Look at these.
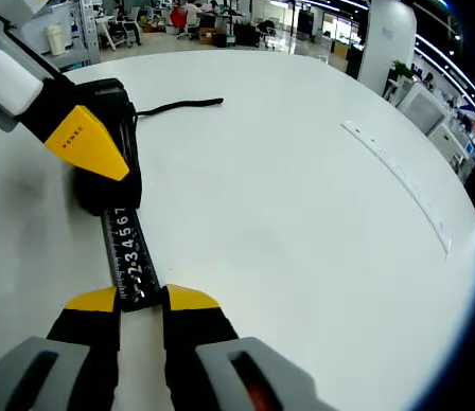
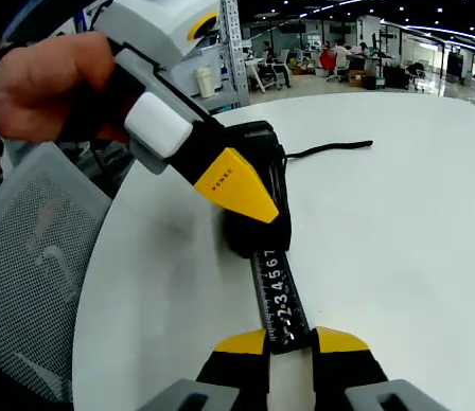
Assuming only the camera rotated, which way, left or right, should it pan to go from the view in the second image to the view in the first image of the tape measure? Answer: right
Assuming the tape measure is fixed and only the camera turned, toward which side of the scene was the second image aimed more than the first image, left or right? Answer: left
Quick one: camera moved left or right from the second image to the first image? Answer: right
